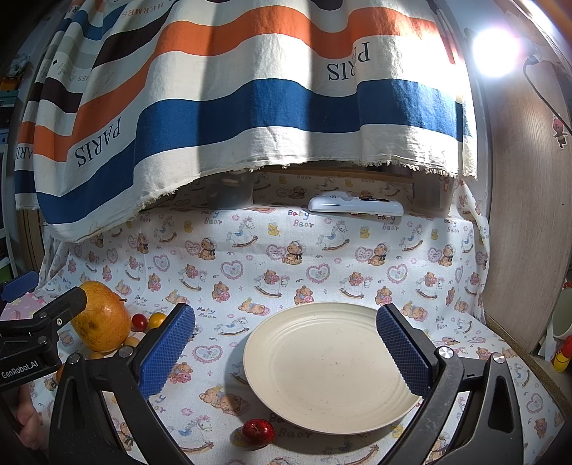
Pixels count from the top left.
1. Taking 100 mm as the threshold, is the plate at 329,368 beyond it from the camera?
yep
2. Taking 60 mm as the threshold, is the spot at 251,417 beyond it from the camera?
yep
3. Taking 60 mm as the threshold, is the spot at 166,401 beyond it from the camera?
yep
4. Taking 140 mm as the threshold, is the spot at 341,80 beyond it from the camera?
yep
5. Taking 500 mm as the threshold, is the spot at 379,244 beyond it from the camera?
nope
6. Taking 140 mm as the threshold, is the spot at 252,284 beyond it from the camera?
yep
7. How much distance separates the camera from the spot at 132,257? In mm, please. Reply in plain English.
334 mm.
